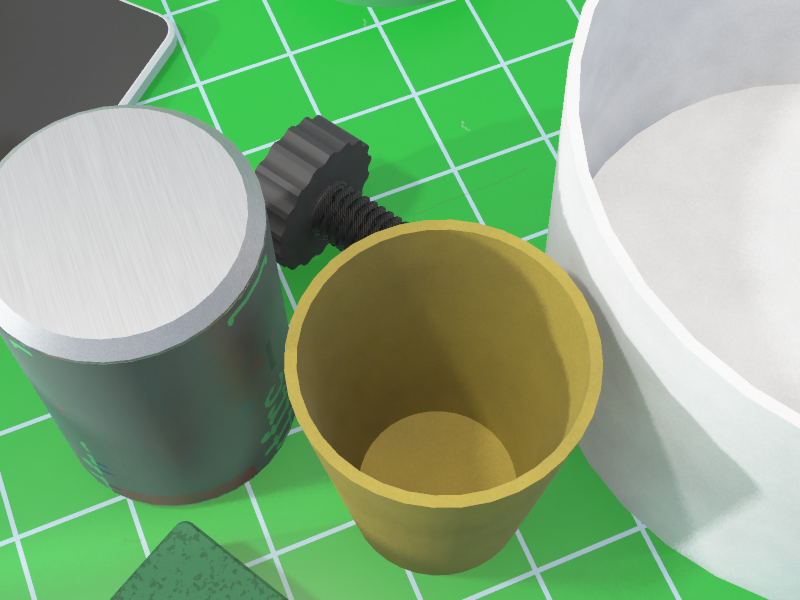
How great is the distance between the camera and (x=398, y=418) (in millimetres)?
408

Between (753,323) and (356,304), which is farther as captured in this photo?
(753,323)

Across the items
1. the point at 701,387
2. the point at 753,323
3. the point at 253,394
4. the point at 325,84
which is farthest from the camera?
the point at 325,84

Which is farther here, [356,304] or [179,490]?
[179,490]

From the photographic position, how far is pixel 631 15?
386mm

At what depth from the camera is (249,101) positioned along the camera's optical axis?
47.2 centimetres

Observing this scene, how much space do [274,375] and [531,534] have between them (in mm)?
94

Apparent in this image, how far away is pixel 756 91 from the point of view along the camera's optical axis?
1.531 ft

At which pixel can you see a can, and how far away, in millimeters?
(146, 300), 309 millimeters

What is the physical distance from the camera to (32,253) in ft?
1.035

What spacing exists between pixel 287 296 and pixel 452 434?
7.4cm

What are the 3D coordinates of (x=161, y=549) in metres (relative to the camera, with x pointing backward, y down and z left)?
(-0.366, 0.070, 0.067)

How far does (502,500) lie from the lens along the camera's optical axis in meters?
0.305

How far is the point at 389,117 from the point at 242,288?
16.9 centimetres

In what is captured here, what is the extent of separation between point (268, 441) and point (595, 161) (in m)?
0.146

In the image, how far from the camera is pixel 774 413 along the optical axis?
0.289 m

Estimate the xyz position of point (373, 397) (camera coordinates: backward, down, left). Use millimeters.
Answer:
(-388, 29, 8)

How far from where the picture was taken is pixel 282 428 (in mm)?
398
